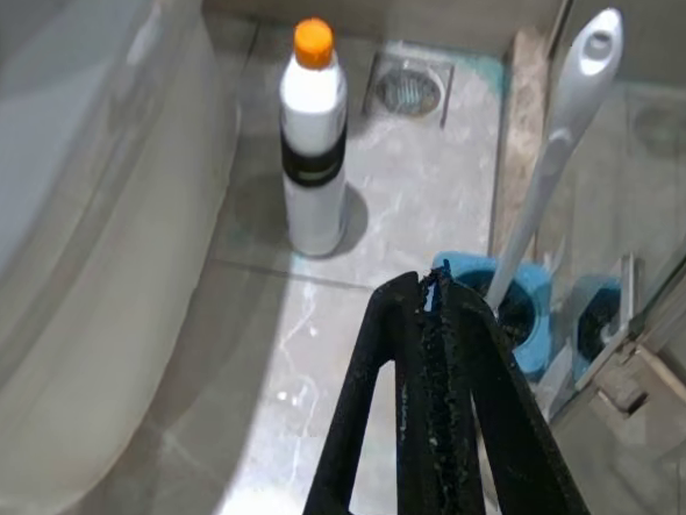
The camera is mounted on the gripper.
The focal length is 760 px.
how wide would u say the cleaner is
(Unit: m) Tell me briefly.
Edge to edge, the cleaner spans 0.06 metres.

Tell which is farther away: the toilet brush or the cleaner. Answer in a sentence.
When the toilet brush and the cleaner are compared by camera distance, the farther is the cleaner.

